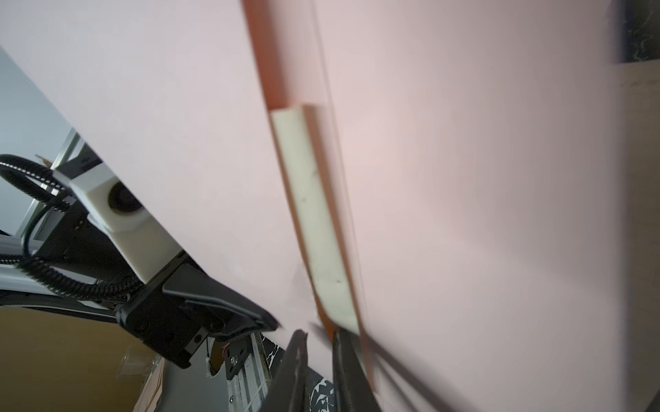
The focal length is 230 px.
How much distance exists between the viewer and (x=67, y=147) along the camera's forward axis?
514 mm

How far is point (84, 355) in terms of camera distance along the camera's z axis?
70.3 cm

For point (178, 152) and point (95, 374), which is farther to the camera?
point (95, 374)

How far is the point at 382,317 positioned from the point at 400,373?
0.028 metres

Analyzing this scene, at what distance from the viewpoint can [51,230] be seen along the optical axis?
157 millimetres

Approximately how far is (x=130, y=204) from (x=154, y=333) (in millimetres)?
80

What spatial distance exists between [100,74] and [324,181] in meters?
0.067

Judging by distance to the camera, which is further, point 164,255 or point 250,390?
point 250,390

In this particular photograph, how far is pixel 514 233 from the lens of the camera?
36mm

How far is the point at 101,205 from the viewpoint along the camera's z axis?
113 millimetres

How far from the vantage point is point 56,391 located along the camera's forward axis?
70.8 centimetres

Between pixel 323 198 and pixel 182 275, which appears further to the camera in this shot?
pixel 182 275

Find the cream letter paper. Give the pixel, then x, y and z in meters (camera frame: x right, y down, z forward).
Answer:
(314, 214), at (-0.002, 0.001, 0.061)

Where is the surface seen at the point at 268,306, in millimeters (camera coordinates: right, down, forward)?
(-27, 47, 119)

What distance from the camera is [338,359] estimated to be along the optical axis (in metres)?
0.075

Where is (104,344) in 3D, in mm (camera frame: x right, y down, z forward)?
(-667, 392, 713)

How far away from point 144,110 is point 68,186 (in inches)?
3.39

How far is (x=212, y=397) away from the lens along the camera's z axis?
0.427 meters
